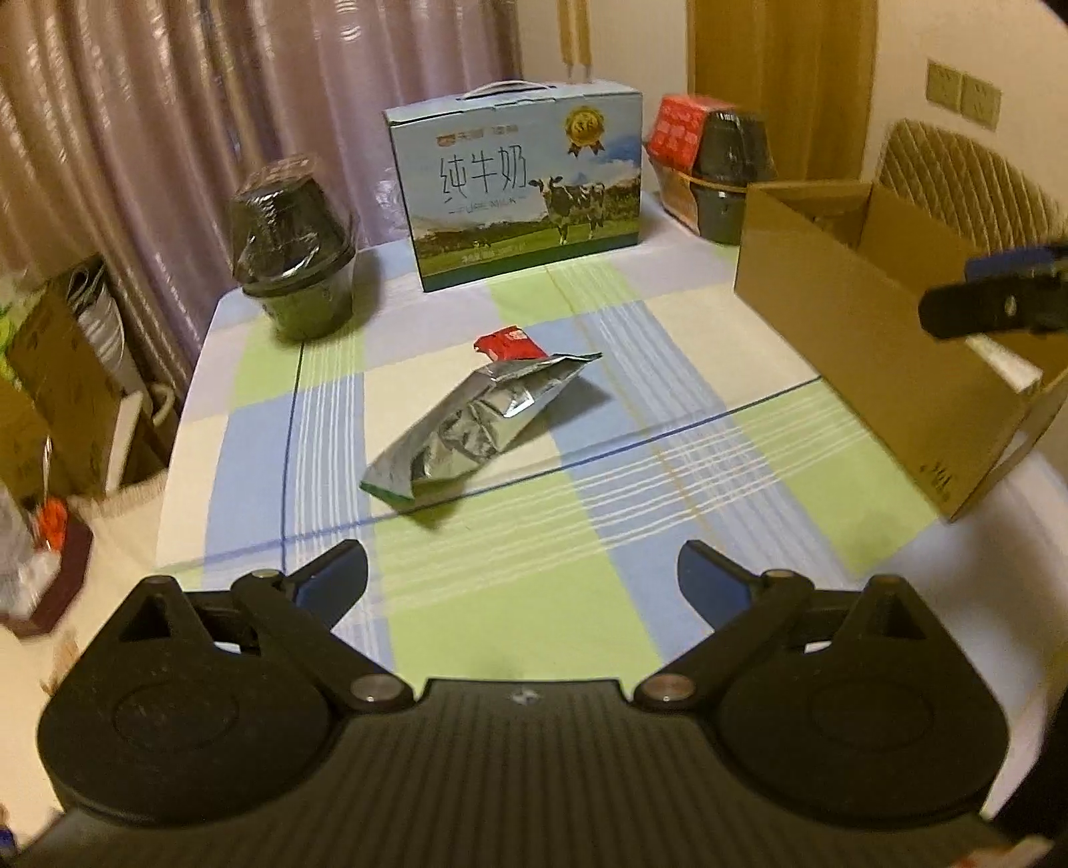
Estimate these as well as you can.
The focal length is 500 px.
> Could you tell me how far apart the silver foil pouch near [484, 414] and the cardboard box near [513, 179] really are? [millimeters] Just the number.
286
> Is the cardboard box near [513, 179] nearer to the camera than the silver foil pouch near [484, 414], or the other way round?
silver foil pouch
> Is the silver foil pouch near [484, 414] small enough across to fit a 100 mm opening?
yes
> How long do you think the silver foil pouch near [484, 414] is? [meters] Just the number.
0.164
